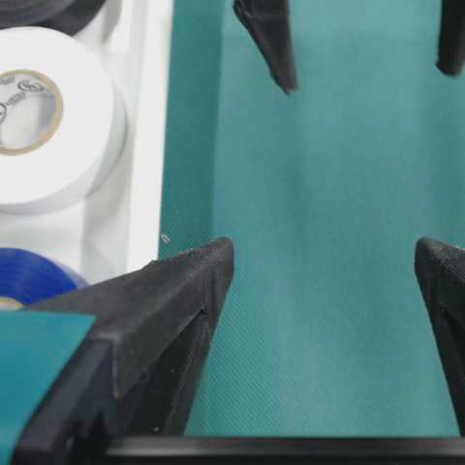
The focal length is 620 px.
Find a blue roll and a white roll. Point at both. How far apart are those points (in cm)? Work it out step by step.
Blue roll: at (31, 278), depth ≈ 23.1 cm
White roll: at (61, 104), depth ≈ 24.7 cm
Gap across the image ≈ 6.9 cm
Depth gap = 24.7 − 23.1 = 1.6 cm
Straight-line distance = √(gap across the image² + depth gap²) = √(6.9² + 1.6²) = 7.1 cm
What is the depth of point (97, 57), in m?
0.252
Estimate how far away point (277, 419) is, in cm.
23.8
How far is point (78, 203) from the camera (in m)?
0.257
